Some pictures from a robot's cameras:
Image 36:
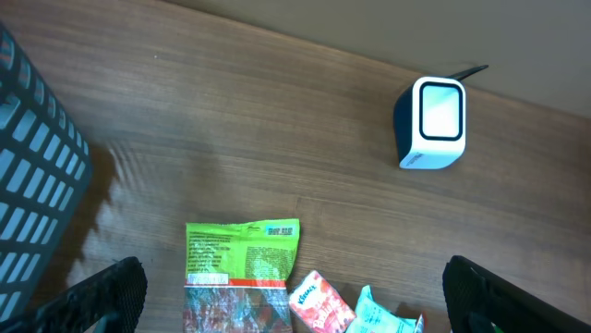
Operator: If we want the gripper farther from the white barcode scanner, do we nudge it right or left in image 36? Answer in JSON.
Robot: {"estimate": "left"}
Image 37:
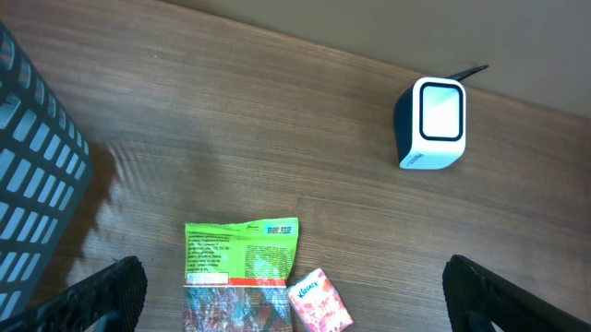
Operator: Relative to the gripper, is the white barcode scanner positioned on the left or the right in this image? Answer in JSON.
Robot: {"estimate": "right"}
